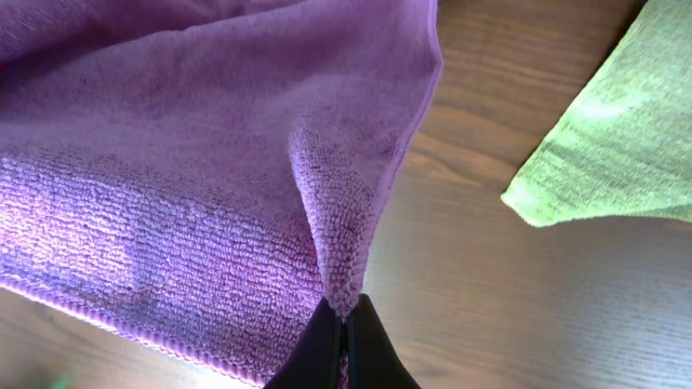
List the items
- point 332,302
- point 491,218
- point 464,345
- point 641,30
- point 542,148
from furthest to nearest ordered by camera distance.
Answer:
1. point 464,345
2. point 491,218
3. point 542,148
4. point 641,30
5. point 332,302

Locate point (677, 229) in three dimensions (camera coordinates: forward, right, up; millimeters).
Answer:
(258, 248, -27)

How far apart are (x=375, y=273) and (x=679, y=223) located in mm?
229

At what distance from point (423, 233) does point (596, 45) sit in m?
0.171

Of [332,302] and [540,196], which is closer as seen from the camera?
[332,302]

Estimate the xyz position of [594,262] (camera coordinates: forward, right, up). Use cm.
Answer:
(27.3, 19.8, -5.4)

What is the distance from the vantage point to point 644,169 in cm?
22.1

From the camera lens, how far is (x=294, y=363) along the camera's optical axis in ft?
0.195

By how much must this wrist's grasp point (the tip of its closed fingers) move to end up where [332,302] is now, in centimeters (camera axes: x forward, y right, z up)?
(-0.9, -0.2, 0.8)

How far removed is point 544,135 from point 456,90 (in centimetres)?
7.0

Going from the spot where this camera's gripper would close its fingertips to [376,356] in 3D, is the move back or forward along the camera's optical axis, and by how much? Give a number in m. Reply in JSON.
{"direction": "back", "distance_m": 0.033}

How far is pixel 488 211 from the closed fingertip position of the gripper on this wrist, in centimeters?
20.7

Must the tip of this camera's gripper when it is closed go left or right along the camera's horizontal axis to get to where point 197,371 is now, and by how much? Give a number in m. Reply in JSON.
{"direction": "left", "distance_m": 0.147}

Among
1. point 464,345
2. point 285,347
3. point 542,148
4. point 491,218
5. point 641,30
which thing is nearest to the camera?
point 285,347

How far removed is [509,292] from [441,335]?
0.070 metres

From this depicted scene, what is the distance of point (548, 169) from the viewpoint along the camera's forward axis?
241mm

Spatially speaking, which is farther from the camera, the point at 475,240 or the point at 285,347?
the point at 475,240

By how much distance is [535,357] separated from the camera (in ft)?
1.009

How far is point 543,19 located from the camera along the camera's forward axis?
22.3 centimetres

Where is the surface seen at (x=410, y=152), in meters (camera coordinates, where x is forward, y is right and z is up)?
(0.259, 0.050, 0.030)

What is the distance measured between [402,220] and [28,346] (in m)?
0.407

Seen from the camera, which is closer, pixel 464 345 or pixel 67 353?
pixel 464 345

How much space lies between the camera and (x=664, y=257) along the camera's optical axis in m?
0.267

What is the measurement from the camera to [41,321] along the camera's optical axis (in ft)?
1.145

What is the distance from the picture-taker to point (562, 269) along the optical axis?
0.278 metres

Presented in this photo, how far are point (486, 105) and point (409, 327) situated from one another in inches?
7.75

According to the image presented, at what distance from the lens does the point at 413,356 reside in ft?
1.049
